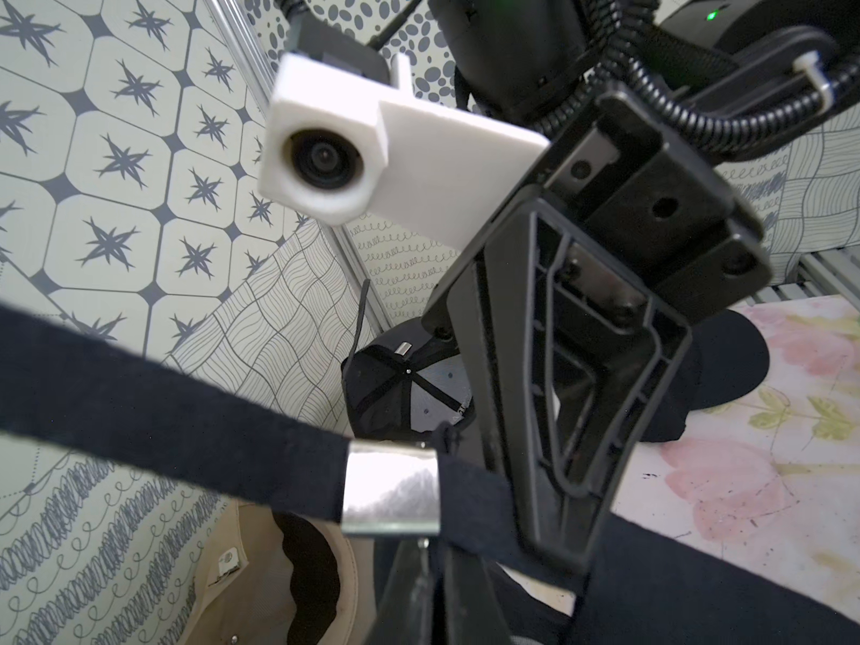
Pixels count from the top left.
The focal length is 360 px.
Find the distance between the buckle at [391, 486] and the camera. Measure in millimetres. About 73 millimetres
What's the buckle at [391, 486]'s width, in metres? About 0.019 metres
